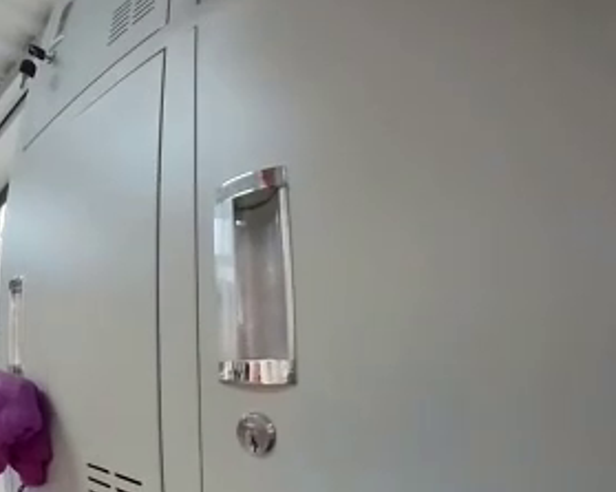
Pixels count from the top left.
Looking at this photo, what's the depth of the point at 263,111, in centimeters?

Around 18.3 centimeters.

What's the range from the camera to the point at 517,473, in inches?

The point at 517,473 sits about 3.8 inches away.

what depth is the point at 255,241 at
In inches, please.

Roughly 6.4 inches from the viewpoint.

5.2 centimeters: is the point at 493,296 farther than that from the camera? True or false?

True

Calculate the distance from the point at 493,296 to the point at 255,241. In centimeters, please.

10.5 centimeters

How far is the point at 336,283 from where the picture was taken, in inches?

5.6 inches or so.

